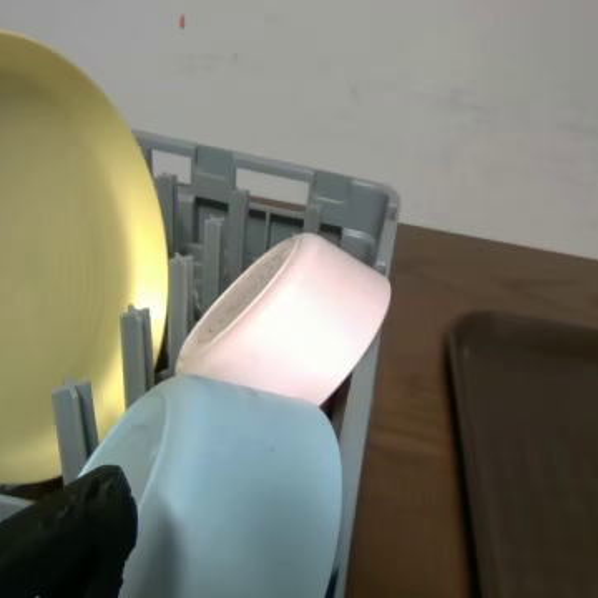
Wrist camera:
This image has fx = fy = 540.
> Moving forward 46 cm along where it's aimed, does the hand stay short of the dish rack seen at x=357, y=205?
No
> After going 15 cm forward, am I still short of the black tray seen at x=578, y=397?
Yes
> Left or right: which way must the jaws travel to line up with the black tray seen at x=578, y=397?
right
